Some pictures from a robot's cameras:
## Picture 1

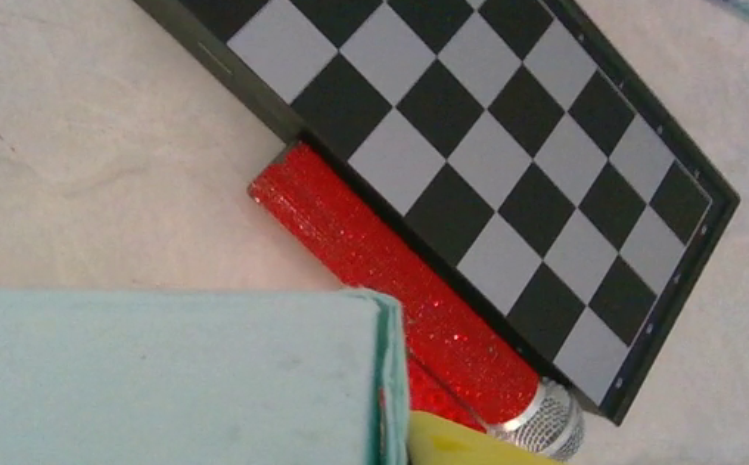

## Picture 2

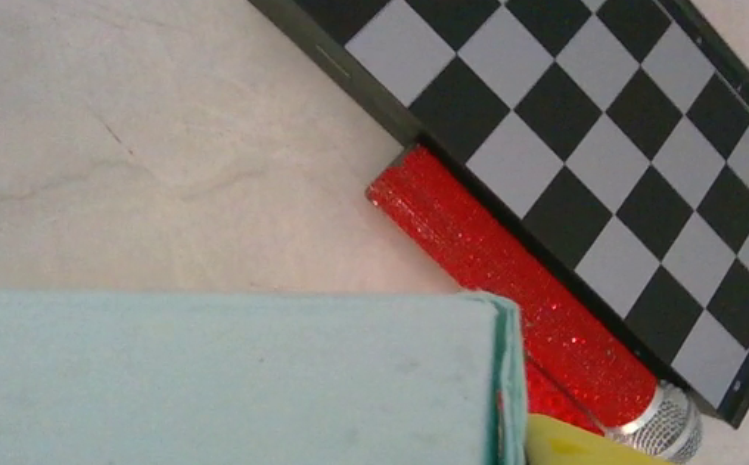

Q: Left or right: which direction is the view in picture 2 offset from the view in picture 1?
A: left
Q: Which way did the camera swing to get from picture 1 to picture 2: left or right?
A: left
